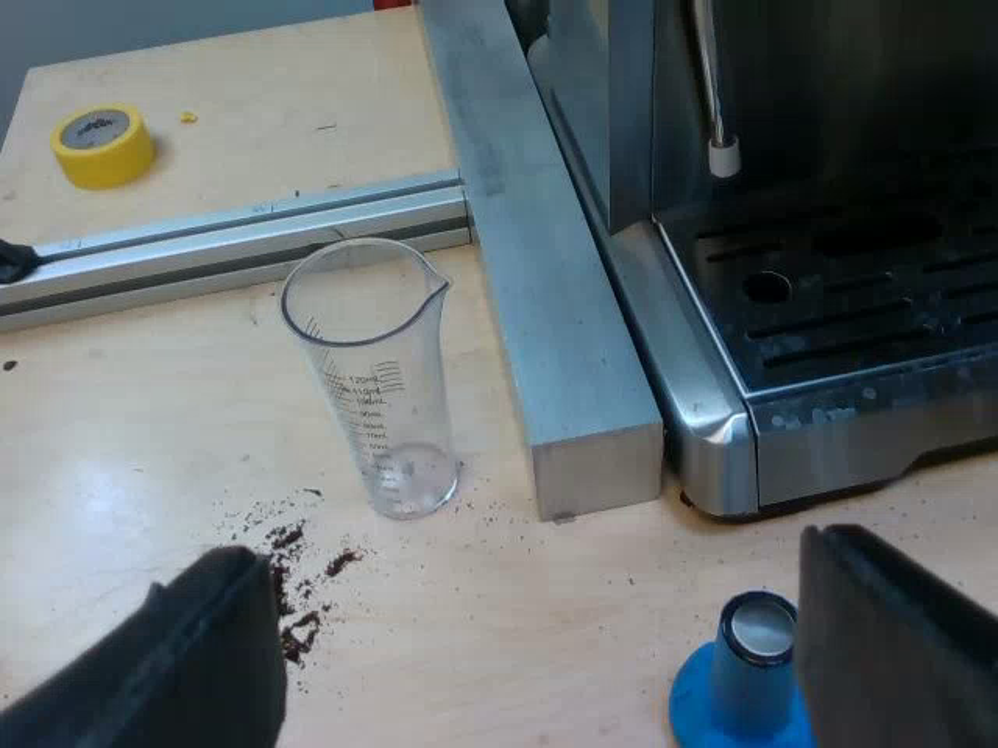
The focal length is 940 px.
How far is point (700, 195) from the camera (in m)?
0.423
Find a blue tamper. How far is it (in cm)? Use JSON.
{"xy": [746, 673], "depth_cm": 27.5}
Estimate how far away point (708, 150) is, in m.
0.402
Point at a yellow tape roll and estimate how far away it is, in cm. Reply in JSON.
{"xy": [103, 145], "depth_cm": 56.7}
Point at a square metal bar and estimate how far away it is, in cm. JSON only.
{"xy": [538, 265], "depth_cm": 41.9}
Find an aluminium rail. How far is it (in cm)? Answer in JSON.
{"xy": [219, 243], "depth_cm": 48.4}
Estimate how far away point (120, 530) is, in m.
0.406
